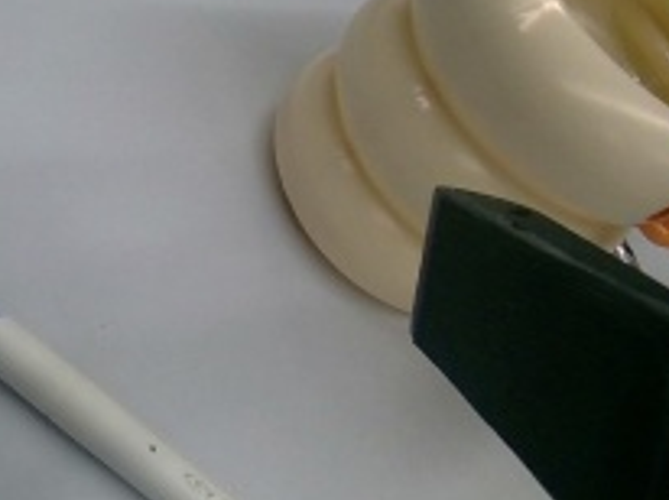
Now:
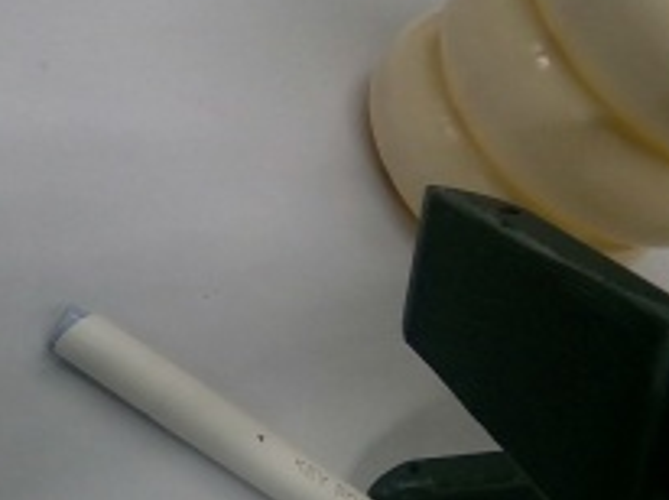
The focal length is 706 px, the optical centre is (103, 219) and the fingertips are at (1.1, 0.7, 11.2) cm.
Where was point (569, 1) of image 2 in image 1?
[444, 47]
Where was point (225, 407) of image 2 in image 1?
[121, 414]
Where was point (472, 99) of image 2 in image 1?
[363, 136]
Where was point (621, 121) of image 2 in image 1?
[492, 161]
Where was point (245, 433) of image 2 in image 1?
[138, 442]
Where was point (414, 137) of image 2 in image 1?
[313, 171]
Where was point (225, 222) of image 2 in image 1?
[132, 246]
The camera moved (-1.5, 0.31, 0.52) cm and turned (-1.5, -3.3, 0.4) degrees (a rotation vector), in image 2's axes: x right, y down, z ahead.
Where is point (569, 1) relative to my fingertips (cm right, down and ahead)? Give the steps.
Same point in image 1: (444, 47)
Lens distortion: small
Corrected for the turn = (444, 47) rotated by (1.5, 3.3, -0.4) degrees = (497, 19)
Parallax in x = 497 − 569 = -72 px
Pixels from centre = 497 − 103 = 394 px
Depth = (focal length × move right − pixels from centre × move ahead) / parallax = (706 × (-1.5) − 394 × 0.52) / (-72) = (-1059 − 204.88) / (-72) = -1263.88 / (-72) = 17.6 cm
Right of the camera ≈ 11.8 cm
Down from the camera ≈ -5.5 cm
From the fingertips = (right, down, depth) − fingertips = (11.8, -5.5, 17.6) − (1.1, 0.7, 11.2) = (10.7, -6.2, 6.4) cm
Between the fingers? no
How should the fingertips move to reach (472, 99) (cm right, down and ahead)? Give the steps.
Same point in image 1: (363, 136)
Lens distortion: small
Corrected for the turn = (363, 136) rotated by (1.5, 3.3, -0.4) degrees = (411, 113)
Parallax in x = 411 − 472 = -61 px
Pixels from centre = 411 − 103 = 308 px
Depth = (focal length × move right − pixels from centre × move ahead) / parallax = (706 × (-1.5) − 308 × 0.52) / (-61) = (-1059 − 160.16) / (-61) = -1219.16 / (-61) = 20.0 cm
Right of the camera = (x − centre x) × depth / focal length = (472 − 103) × 20.0 / 706 = 10.5 cm
Down from the camera = (y − centre y) × depth / focal length = (99 − 219) × 20.0 / 706 = -3.4 cm
From the fingertips = (right, down, depth) − fingertips = (10.5, -3.4, 20.0) − (1.1, 0.7, 11.2) = (9.4, -4.1, 8.8) cm
Between the fingers? no
